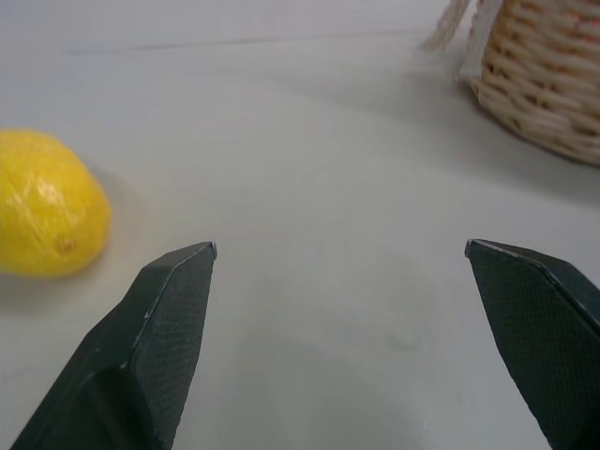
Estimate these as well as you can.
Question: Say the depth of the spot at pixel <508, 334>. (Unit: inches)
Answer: The depth of the spot at pixel <508, 334> is 3.3 inches.

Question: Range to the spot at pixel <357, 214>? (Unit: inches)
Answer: The distance from the camera to the spot at pixel <357, 214> is 6.9 inches.

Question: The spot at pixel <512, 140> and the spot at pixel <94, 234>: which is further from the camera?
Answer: Between the spot at pixel <512, 140> and the spot at pixel <94, 234>, the object deeper in the scene is the spot at pixel <512, 140>.

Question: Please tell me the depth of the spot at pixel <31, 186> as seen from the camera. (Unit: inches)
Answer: In this image, the depth of the spot at pixel <31, 186> is roughly 5.0 inches.

